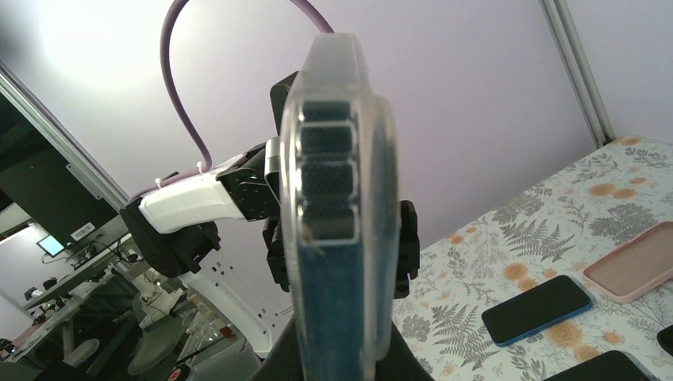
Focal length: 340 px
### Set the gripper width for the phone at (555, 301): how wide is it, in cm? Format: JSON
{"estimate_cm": 6.7}

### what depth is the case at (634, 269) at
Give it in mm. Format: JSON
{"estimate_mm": 478}

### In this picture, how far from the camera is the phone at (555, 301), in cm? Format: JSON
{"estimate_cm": 50.3}

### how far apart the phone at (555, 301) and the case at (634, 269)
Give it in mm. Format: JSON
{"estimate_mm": 113}

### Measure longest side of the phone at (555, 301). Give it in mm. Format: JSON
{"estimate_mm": 147}

